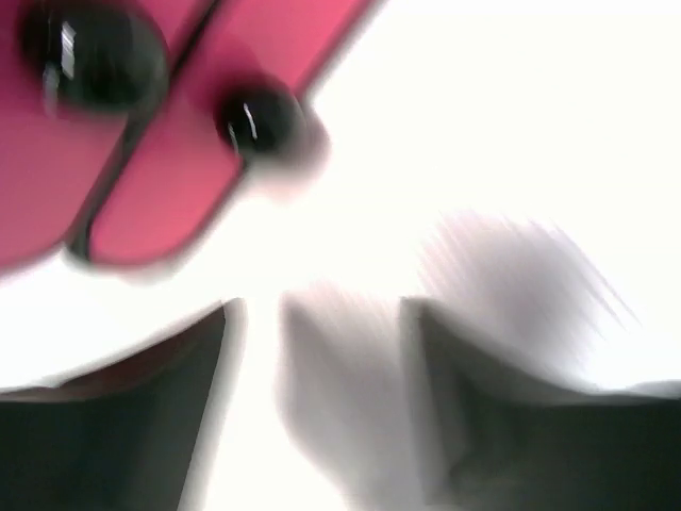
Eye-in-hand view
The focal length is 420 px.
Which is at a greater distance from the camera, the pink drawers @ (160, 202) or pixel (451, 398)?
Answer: The pink drawers @ (160, 202).
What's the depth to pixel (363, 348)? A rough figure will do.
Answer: 17 cm.
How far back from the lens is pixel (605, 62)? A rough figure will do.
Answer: 13 cm.
